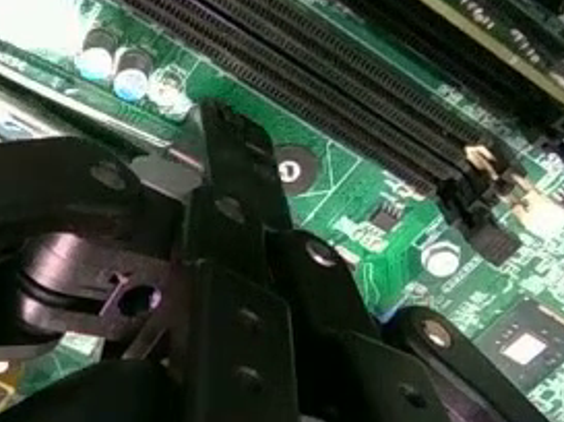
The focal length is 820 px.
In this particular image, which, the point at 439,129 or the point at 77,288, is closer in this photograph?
the point at 77,288

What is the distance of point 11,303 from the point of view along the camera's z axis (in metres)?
0.107

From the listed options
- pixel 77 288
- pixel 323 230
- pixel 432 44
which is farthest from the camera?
pixel 323 230

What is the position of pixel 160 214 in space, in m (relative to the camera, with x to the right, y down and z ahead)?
(-0.018, 0.000, 0.118)

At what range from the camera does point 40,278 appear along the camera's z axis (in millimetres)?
107

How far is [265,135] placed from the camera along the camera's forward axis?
151 mm

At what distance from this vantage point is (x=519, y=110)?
153 mm

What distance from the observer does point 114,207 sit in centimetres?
10.6

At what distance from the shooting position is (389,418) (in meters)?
0.091

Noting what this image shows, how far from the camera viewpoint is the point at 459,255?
177 mm

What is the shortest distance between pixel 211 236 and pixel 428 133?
6.0 centimetres

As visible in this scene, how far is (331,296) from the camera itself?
11.7 centimetres

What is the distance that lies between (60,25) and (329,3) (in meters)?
0.048

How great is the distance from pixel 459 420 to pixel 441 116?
0.198ft

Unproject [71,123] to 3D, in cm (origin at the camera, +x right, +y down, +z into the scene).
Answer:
(-4.0, -1.7, 15.2)

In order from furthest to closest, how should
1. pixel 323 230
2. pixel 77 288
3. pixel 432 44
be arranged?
pixel 323 230 → pixel 432 44 → pixel 77 288

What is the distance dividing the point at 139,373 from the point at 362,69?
80mm

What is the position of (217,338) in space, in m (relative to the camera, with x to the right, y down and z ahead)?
(-0.007, 0.014, 0.088)

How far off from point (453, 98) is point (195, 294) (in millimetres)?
81

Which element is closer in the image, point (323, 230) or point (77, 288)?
point (77, 288)

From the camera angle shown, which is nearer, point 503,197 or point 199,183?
point 199,183

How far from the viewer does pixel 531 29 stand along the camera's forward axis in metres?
0.144

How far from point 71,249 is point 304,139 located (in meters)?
0.068
